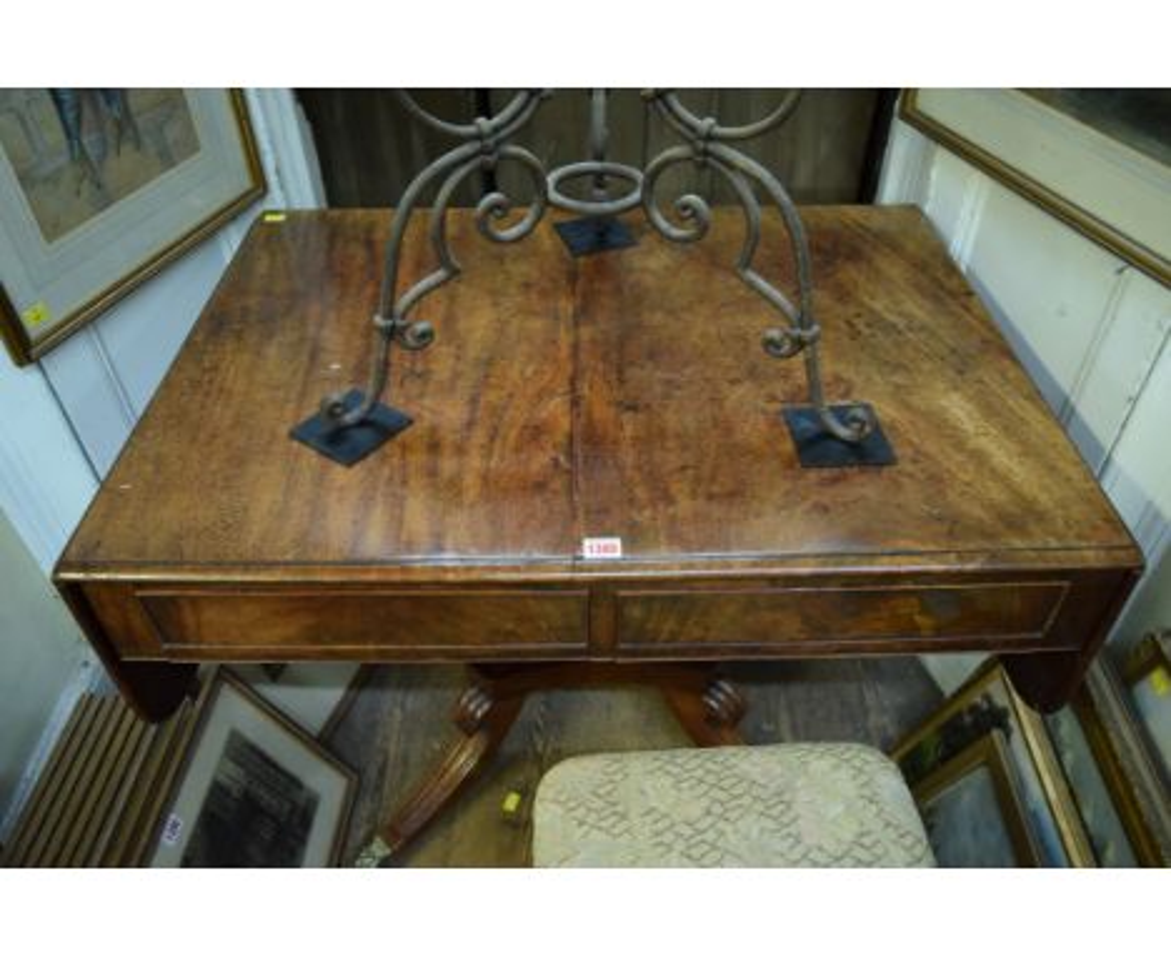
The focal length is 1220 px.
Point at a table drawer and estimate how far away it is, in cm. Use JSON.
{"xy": [374, 621], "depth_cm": 105.2}
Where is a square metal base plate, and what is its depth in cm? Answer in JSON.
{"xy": [351, 436], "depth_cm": 112.3}
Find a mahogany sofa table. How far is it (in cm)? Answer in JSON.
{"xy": [589, 464], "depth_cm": 109.3}
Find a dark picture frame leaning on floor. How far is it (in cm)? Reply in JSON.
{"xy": [253, 789], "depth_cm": 142.5}
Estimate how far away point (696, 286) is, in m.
1.334
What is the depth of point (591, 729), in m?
1.691
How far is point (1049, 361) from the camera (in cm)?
136.8
